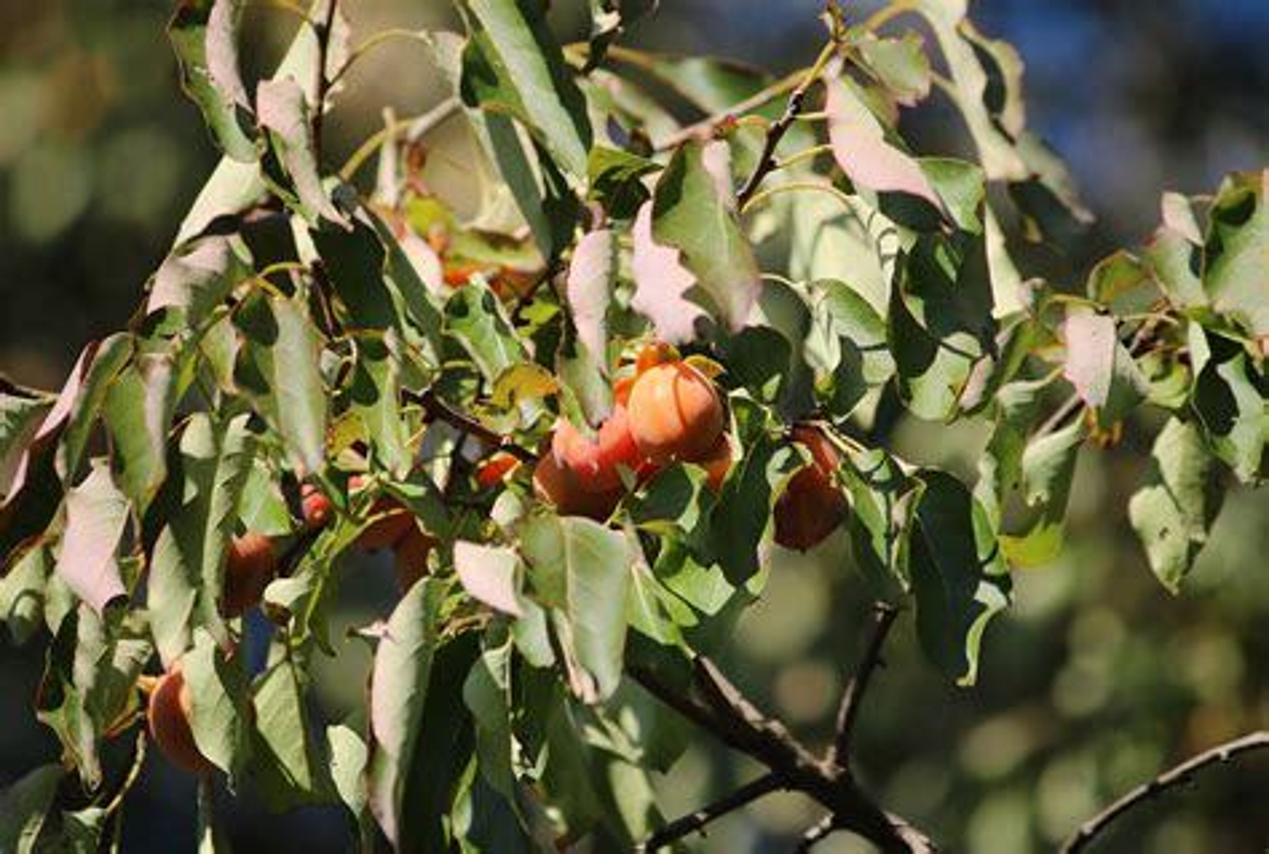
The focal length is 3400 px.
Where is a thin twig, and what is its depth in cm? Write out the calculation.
Position in the image: (860, 681)
Opposite edges: (833, 761), (887, 606)
Span in the image = sqrt((887 - 833)^2 + (761 - 606)^2) = 164 px
True span: about 8.3 cm
Distance = focal length * true span / span in the image = 3400 * 8.3 / 164 = 172.1 cm
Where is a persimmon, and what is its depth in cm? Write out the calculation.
Position in the image: (812, 496)
Opposite edges: (801, 550), (820, 432)
Span in the image = sqrt((820 - 801)^2 + (550 - 432)^2) = 120 px
True span: about 5.4 cm
Distance = focal length * true span / span in the image = 3400 * 5.4 / 120 = 153.0 cm
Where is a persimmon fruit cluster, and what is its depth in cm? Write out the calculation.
Position in the image: (635, 440)
Opposite edges: (539, 496), (716, 392)
Span in the image = sqrt((716 - 539)^2 + (496 - 392)^2) = 205 px
True span: about 8.9 cm
Distance = focal length * true span / span in the image = 3400 * 8.9 / 205 = 147.6 cm
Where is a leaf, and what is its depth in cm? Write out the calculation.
Position in the image: (196, 531)
Opposite edges: (167, 665), (228, 421)
Span in the image = sqrt((228 - 167)^2 + (665 - 421)^2) = 252 px
True span: about 10.5 cm
Distance = focal length * true span / span in the image = 3400 * 10.5 / 252 = 141.7 cm
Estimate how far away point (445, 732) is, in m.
1.48
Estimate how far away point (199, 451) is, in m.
1.42
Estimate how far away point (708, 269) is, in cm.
139.0
